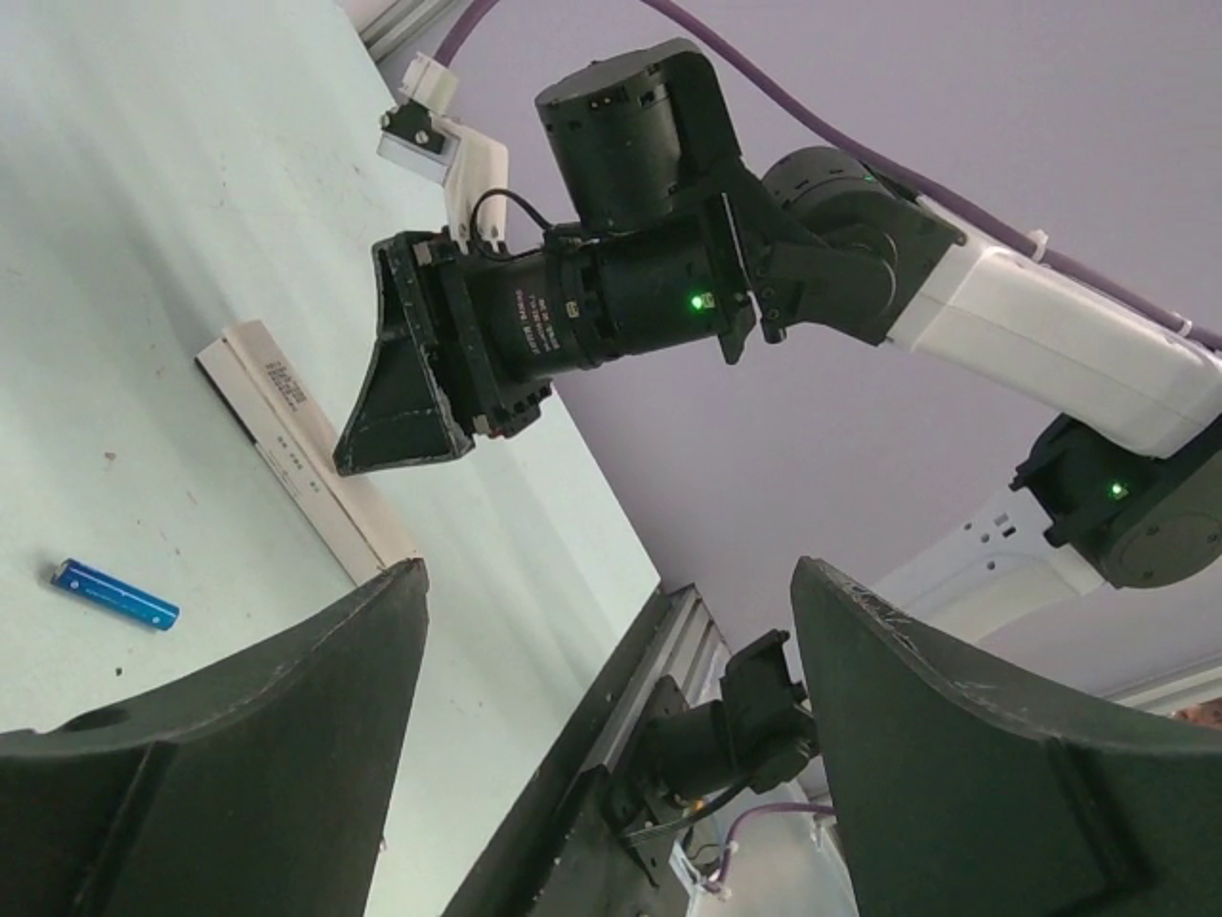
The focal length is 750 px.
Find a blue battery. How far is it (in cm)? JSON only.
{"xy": [73, 577], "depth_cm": 26.5}
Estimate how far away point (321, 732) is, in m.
0.095
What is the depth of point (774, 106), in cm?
75.0
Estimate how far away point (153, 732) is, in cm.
6.9
